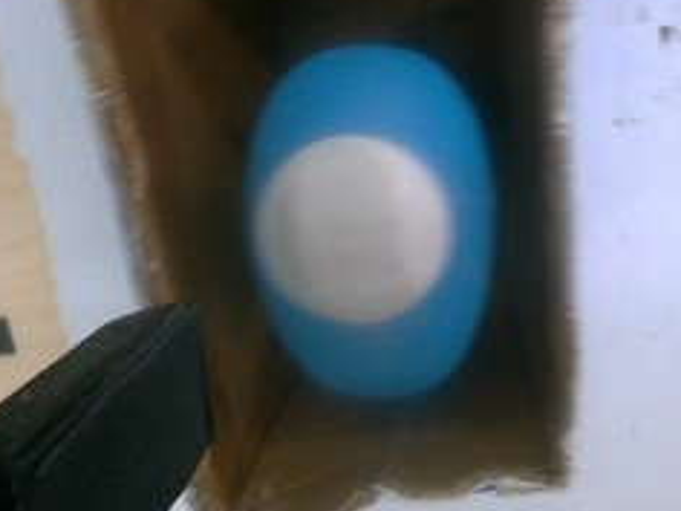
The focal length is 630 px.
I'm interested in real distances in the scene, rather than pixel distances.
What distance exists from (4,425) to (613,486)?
0.324 metres

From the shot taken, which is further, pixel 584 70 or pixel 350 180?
pixel 584 70

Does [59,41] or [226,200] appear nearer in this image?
[226,200]

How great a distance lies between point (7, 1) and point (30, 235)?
11.1 centimetres

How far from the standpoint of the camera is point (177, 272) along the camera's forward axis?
0.526 ft

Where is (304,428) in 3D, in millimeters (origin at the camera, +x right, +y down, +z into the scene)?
(-11, 57, 208)

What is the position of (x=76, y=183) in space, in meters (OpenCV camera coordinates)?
(-0.128, -0.035, 0.333)

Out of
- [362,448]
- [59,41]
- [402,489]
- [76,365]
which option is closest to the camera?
[76,365]

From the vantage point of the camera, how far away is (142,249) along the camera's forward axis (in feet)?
0.493

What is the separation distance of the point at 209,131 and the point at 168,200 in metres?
0.038

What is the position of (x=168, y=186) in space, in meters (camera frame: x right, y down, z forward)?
(-0.041, -0.017, 0.161)

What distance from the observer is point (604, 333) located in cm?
29.7

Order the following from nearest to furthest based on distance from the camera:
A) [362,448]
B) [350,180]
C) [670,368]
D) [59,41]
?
[350,180], [362,448], [670,368], [59,41]

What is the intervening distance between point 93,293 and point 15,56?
0.118 metres

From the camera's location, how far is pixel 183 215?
168 millimetres

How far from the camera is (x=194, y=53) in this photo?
0.188 m

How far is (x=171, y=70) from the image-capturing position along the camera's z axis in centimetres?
17.1

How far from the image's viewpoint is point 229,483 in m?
0.178

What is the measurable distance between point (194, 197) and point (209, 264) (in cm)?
1.9

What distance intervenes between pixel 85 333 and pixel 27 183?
81mm

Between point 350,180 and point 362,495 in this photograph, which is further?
point 362,495

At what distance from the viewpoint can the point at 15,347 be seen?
371 millimetres

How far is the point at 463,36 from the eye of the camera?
0.275m
